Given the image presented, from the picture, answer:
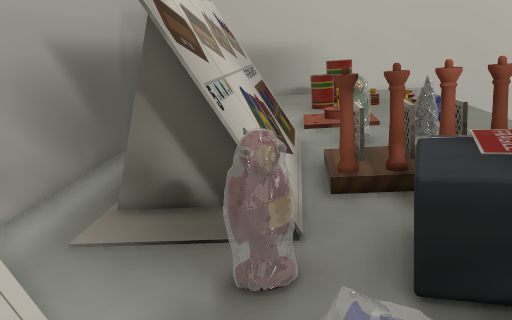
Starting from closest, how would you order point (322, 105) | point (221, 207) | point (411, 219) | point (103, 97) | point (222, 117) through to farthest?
1. point (222, 117)
2. point (411, 219)
3. point (221, 207)
4. point (103, 97)
5. point (322, 105)

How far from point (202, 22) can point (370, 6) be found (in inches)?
40.73

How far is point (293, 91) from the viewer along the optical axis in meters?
1.51

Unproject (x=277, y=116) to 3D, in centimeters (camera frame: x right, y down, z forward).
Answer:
(3.0, -6.0, 65.5)

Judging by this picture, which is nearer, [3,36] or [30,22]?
[3,36]

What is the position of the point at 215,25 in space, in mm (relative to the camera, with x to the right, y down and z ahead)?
(-52, -174, 617)

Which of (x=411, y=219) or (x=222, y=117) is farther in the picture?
(x=411, y=219)

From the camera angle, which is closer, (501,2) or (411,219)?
(411,219)

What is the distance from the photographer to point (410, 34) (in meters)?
1.44

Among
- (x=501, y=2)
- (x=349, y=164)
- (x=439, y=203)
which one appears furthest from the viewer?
(x=501, y=2)

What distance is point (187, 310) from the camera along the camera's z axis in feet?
0.93

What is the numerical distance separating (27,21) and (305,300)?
0.45m

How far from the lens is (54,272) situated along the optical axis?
349mm

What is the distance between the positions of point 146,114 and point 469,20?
127.5 cm

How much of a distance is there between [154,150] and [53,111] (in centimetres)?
20.0

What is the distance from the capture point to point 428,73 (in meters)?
1.46

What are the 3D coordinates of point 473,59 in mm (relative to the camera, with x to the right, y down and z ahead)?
(658, -304, 1443)

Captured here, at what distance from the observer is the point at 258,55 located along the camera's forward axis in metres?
1.50

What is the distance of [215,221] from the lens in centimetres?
42.2

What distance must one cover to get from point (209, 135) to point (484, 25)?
1.27 meters

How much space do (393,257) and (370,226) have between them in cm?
6.0

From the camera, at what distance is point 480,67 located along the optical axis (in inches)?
56.94

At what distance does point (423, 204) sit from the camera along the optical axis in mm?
265
